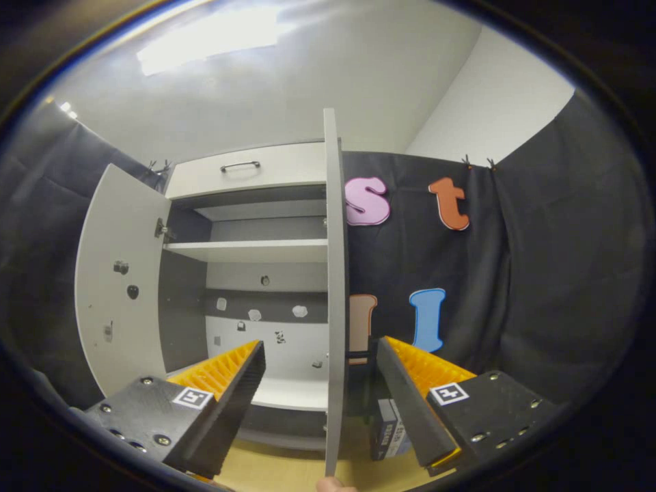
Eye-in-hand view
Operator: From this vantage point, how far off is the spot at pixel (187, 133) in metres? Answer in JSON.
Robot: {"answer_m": 1.44}
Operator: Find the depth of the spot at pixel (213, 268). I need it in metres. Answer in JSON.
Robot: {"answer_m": 0.74}
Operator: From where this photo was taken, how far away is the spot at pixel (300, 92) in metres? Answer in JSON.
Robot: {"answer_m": 1.25}
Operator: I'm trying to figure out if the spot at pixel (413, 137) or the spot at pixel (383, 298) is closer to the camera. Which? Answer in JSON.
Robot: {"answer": "spot at pixel (383, 298)"}
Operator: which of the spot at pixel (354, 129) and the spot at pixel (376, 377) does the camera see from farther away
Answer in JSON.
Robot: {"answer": "spot at pixel (354, 129)"}
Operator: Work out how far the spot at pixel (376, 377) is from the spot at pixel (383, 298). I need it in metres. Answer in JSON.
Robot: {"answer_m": 0.35}
